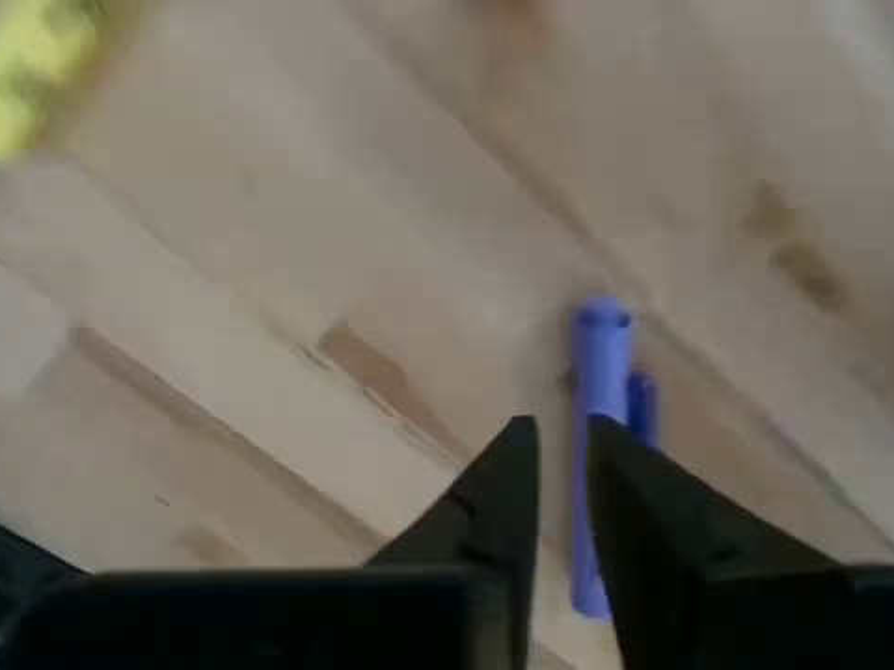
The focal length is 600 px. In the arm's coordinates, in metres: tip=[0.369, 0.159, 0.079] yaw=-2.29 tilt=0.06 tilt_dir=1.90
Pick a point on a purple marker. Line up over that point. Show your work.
Purple marker: pixel (602, 334)
Spot straight below the gripper: (552, 285)
Gap right in the picture ≈ 0.014 m
Gap up in the picture ≈ -0.010 m
Picture right, in the arm's axes = (cos(yaw), sin(yaw)) = (cos(-2.29), sin(-2.29)) = (-0.659, -0.752)
Picture up, in the arm's axes = (-sin(yaw), cos(yaw)) = (0.752, -0.659)
Move = gap right × picture right + gap up × picture up = 0.014 × (-0.659, -0.752) + (-0.010) × (0.752, -0.659) = (-0.017, -0.004) m
New position = tip + move = (0.369, 0.159) + (-0.017, -0.004) = (0.352, 0.155) m
Distance to move = √((-0.017)² + (-0.004)²) = 0.017 m
Already lined up (within 0.02 m)? 0.017 < 0.02, so yes
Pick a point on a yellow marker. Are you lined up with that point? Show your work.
Yellow marker: pixel (32, 47)
Spot straight below the gripper: (552, 285)
Gap right in the picture ≈ -0.127 m
Gap up in the picture ≈ 0.067 m
Picture right, in the arm's axes = (cos(yaw), sin(yaw)) = (cos(-2.29), sin(-2.29)) = (-0.659, -0.752)
Picture up, in the arm's axes = (-sin(yaw), cos(yaw)) = (0.752, -0.659)
Move = gap right × picture right + gap up × picture up = -0.127 × (-0.659, -0.752) + 0.067 × (0.752, -0.659) = (0.134, 0.051) m
New position = tip + move = (0.369, 0.159) + (0.134, 0.051) = (0.503, 0.210) m
Distance to move = √(0.134² + 0.051²) = 0.143 m
Lined up (within 0.02 m)? 0.143 ≥ 0.02, so no
